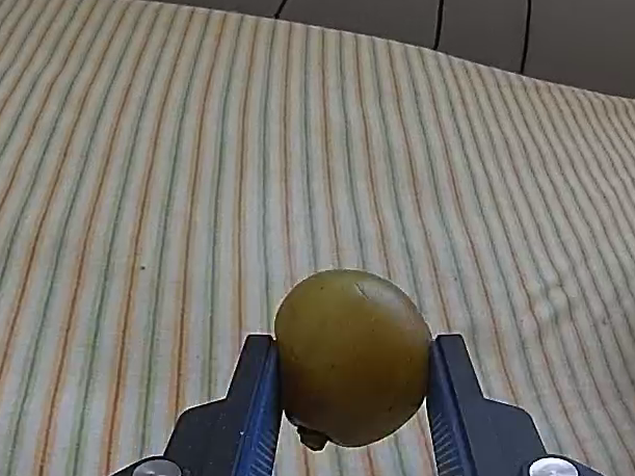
Query: How much is the width of the round olive-green fruit @ 352,371? Use centimeters. No need to be exact. Just the number.
Result: 3
Query: how far away is the round olive-green fruit @ 352,371 from the camera in this shot
Use centimeters. No need to be exact. Just the number.
Result: 11
